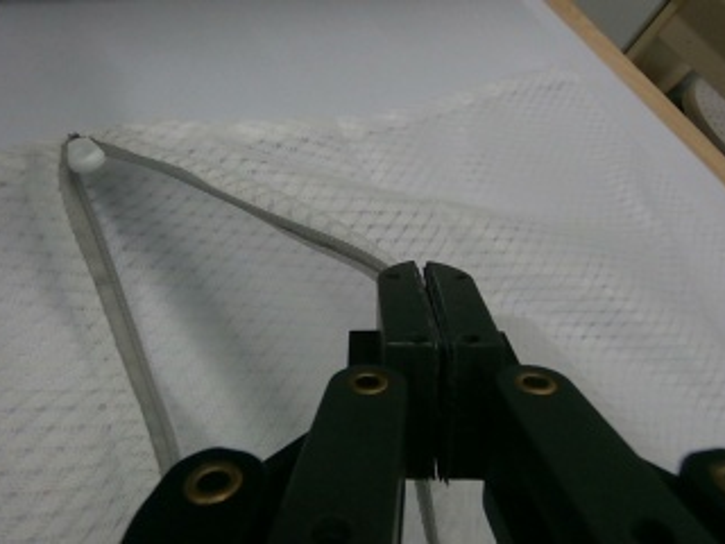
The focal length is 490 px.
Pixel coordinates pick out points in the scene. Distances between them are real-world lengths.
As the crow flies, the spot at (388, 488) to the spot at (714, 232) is 33cm.
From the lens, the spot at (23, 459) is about 14cm away.
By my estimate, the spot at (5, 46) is 20cm from the camera.
